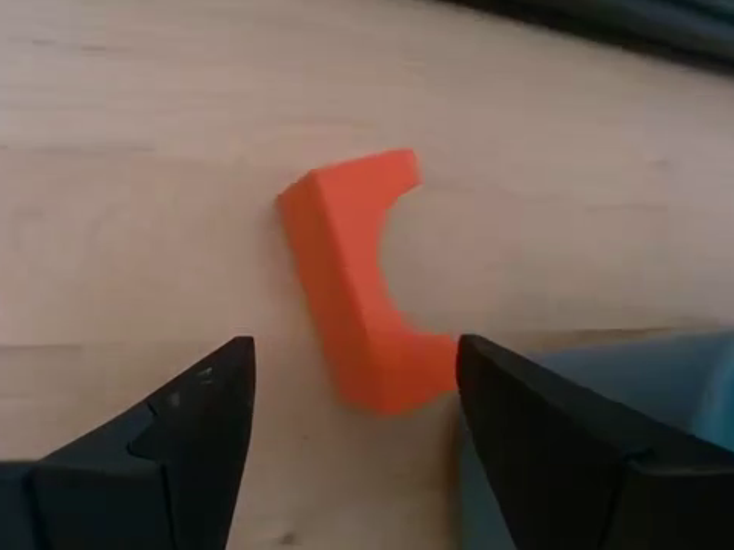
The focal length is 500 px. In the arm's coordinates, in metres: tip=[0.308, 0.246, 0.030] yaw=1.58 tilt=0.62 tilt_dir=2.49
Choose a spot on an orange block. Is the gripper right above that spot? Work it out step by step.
Orange block: at (363, 289)
Going straight down, the gripper lands at: (300, 361)
Offset right in the image: about 0.007 m
Offset up in the image: about 0.018 m
Image right, in the arm's axes = (cos(yaw), sin(yaw)) = (cos(1.58), sin(1.58)) = (-0.009, 1.000)
Image up, in the arm's axes = (-sin(yaw), cos(yaw)) = (-1.000, -0.009)
Move = offset right * image right + offset up * image up = 0.007 * (-0.009, 1.000) + 0.018 * (-1.000, -0.009) = (-0.018, 0.007) m
Target = tip + move = (0.308, 0.246) + (-0.018, 0.007) = (0.290, 0.253) m
Distance to move = sqrt((-0.018)^2 + 0.007^2) = 0.019 m
Lined up (within 0.02 m)? 0.019 < 0.02, so yes
